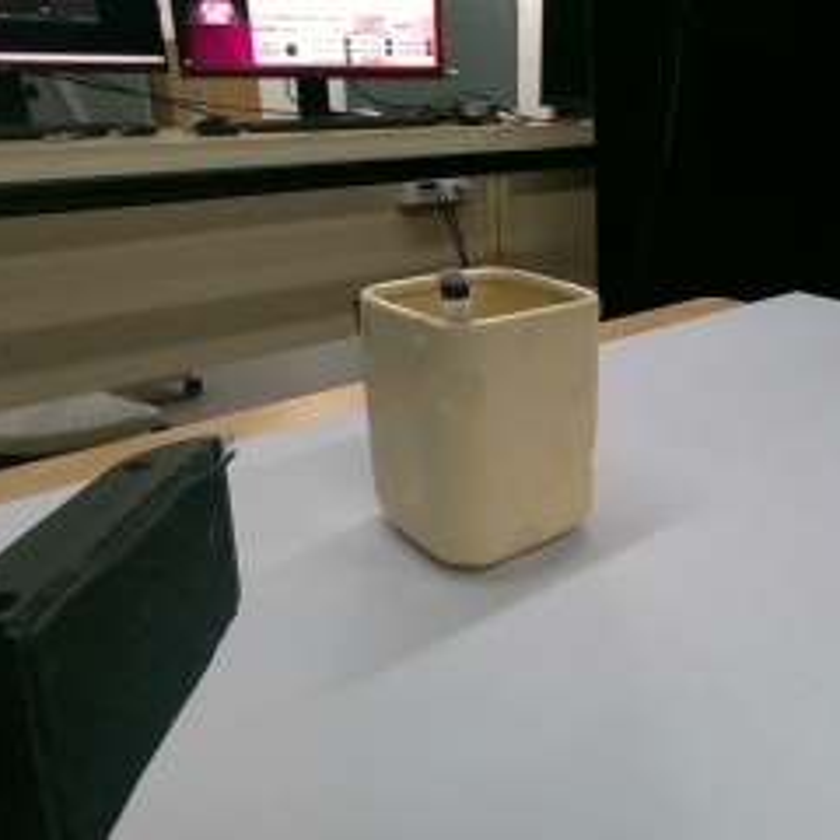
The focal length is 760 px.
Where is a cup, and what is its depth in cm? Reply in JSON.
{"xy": [481, 379], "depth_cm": 28.2}
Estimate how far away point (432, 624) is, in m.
0.290
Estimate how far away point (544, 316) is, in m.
0.289
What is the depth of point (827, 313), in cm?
68.8
